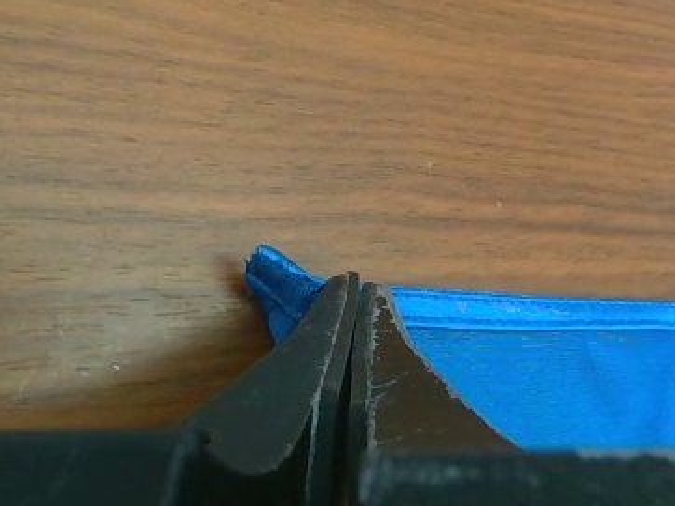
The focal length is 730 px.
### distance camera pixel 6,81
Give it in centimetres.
The camera is 13.4 cm from pixel 6,81.

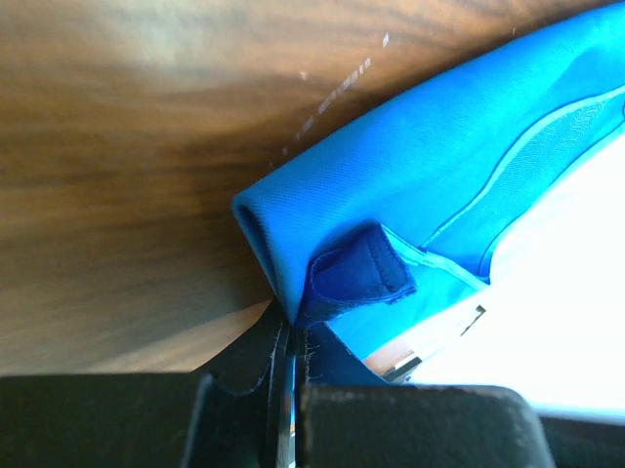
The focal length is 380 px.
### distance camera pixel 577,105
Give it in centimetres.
The camera is 19.6 cm from pixel 577,105.

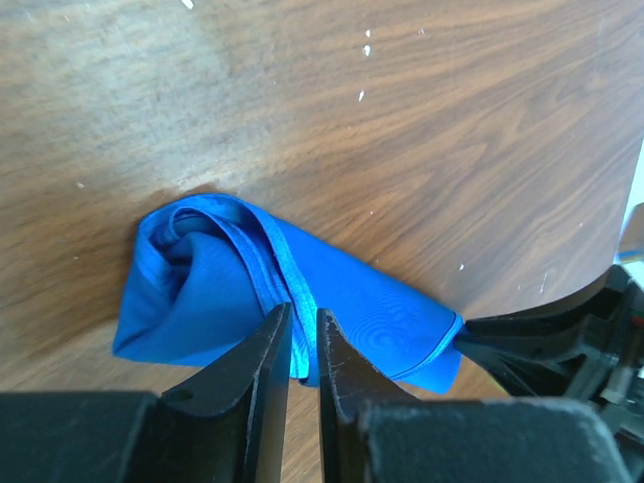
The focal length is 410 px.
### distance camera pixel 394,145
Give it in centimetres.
The camera is 21.6 cm from pixel 394,145.

